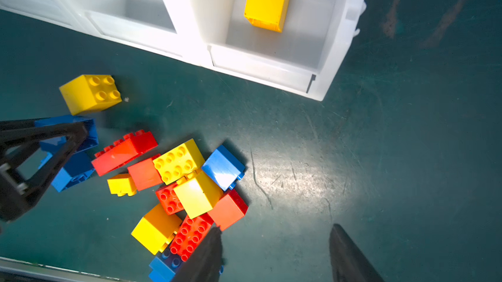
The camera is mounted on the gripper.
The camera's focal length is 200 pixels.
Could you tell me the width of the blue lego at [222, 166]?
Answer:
Looks like 0.040 m.
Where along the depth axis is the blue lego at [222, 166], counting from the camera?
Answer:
That's 0.225 m.
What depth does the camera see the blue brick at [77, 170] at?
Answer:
Around 0.247 m.
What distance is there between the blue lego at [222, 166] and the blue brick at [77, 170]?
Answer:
It comes to 0.188 m.
